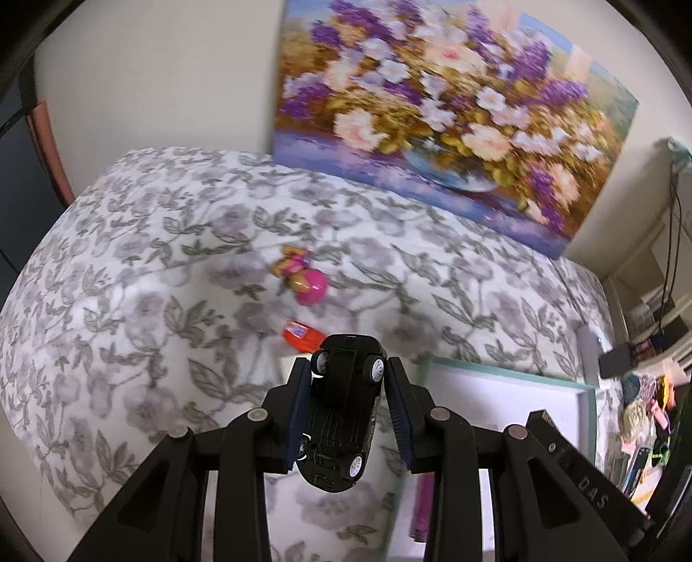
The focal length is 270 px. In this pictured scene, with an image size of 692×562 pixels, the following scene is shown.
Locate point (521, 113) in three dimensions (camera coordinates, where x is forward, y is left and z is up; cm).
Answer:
(25.5, -26.1, 27.1)

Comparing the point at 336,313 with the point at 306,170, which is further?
the point at 306,170

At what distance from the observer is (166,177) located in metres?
0.401

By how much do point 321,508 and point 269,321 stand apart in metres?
0.200

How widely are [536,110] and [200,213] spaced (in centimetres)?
53.9

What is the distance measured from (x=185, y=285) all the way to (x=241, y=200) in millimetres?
167

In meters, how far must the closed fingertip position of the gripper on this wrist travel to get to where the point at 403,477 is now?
0.159

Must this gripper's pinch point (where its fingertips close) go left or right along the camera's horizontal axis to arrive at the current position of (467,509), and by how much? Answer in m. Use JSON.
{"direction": "right", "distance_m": 0.027}

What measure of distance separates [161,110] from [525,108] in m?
0.750

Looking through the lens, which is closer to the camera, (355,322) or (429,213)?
(355,322)

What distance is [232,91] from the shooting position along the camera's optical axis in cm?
37.5

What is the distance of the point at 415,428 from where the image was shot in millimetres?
71

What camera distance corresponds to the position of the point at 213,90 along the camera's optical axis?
373 millimetres

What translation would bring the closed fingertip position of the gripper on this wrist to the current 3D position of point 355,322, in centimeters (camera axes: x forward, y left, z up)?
(15.9, -1.2, 0.7)

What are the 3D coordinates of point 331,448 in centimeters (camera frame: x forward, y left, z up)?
(9.7, 0.5, -6.2)

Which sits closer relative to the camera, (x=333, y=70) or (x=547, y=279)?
(x=333, y=70)

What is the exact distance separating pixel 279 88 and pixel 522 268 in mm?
508

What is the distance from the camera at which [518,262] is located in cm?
38.0

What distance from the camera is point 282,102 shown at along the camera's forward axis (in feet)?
1.148

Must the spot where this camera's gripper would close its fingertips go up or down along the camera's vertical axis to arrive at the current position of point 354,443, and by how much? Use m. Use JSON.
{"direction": "down", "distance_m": 0.025}

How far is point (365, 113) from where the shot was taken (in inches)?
13.31

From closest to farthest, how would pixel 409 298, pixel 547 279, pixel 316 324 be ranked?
pixel 316 324 < pixel 409 298 < pixel 547 279

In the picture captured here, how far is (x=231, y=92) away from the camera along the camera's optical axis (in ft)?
1.235

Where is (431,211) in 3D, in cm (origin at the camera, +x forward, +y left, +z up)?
(41.1, -14.4, 14.3)

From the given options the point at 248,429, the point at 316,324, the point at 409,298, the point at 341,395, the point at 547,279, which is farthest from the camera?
the point at 547,279

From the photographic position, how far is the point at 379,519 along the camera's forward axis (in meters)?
0.182

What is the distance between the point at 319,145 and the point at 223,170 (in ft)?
0.612
